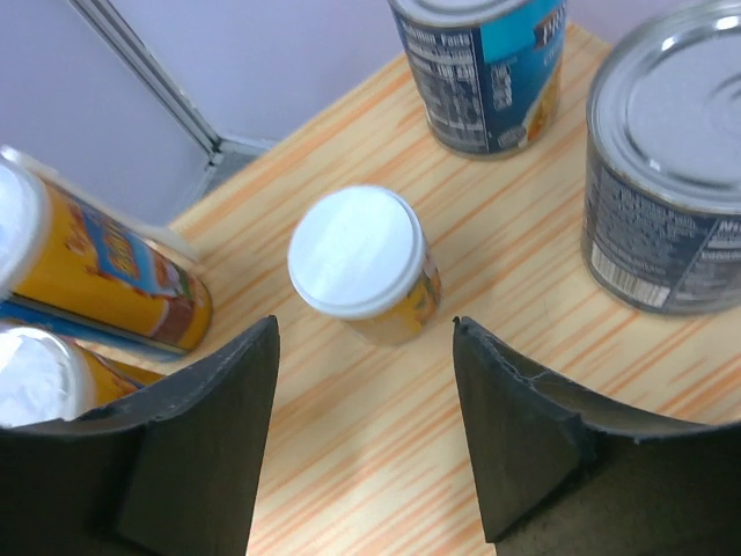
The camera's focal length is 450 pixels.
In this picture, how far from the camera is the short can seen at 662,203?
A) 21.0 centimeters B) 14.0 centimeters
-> B)
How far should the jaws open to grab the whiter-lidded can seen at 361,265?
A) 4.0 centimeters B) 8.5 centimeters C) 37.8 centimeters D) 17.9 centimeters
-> B)
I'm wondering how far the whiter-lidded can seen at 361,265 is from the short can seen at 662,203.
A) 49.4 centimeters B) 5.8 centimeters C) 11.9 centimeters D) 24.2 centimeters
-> C)
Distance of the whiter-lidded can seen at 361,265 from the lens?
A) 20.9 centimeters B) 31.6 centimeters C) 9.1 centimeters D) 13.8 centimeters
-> A)
